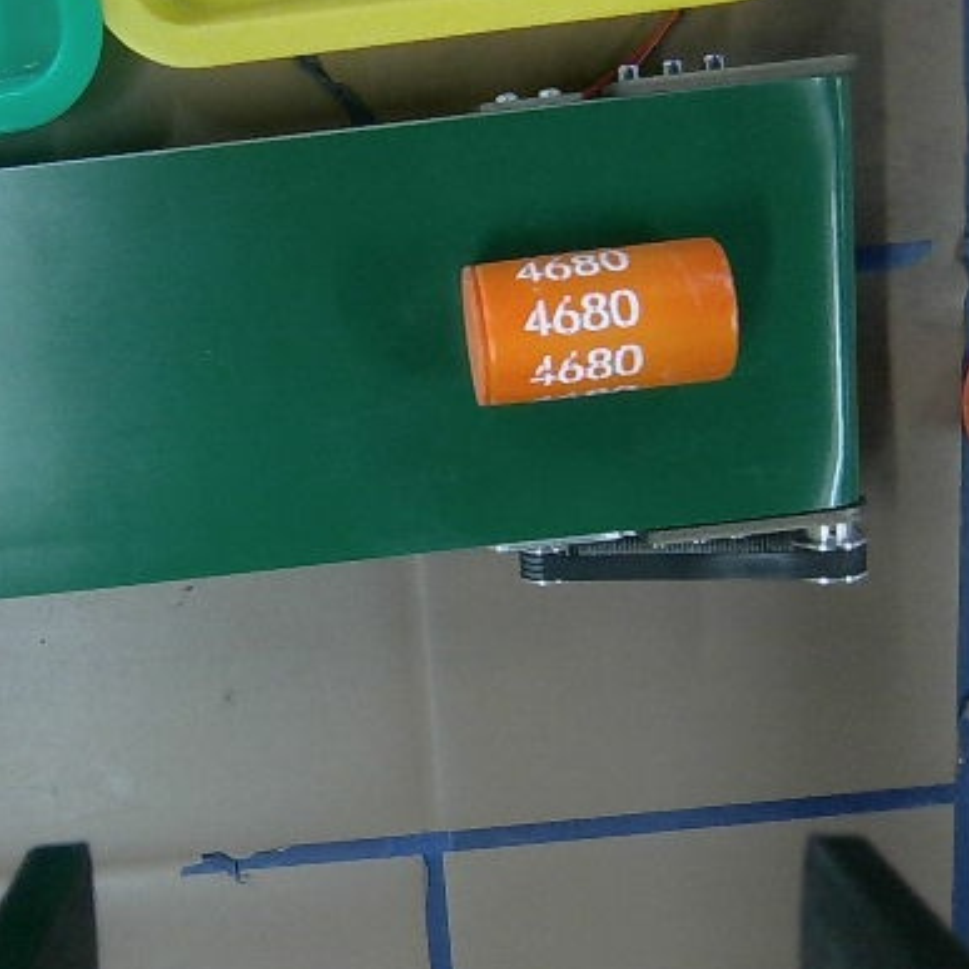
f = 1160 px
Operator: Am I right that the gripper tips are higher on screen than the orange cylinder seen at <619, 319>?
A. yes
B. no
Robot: B.
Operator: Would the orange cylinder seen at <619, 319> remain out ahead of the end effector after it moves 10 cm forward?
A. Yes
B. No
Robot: A.
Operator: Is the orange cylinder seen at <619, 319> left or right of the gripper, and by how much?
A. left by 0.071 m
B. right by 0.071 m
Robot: B.
